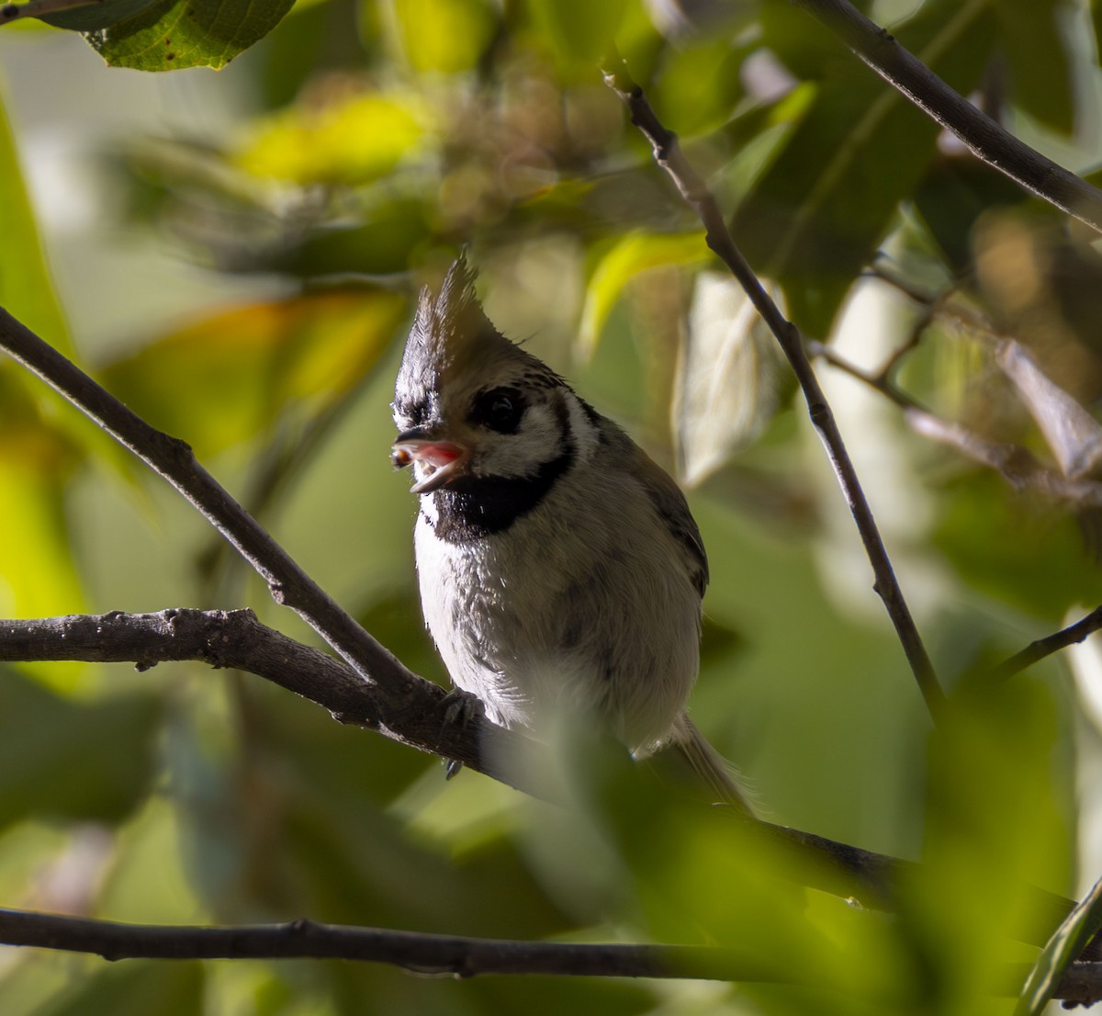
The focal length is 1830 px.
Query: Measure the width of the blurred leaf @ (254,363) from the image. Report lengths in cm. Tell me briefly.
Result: About 2.1cm across.
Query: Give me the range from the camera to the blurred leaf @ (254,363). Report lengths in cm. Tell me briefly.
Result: Depth: 33.0cm.
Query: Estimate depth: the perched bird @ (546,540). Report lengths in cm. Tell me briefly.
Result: Maybe 31.4cm.
